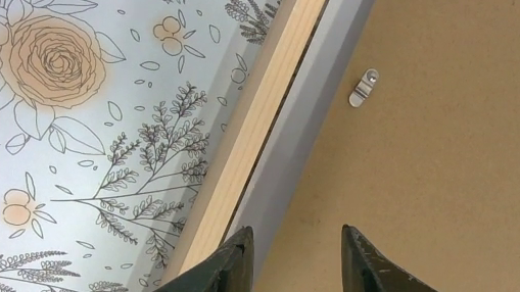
Query: With 12 o'clock as straight ahead, which is closer to the direction of the brown backing board seen at [475, 168] for a viewer in front of the camera looking back at it: 9 o'clock or 3 o'clock?
Result: 9 o'clock
Query: Relative to the brown backing board seen at [475, 168], is steering to the right a move toward or away from it?
Result: toward
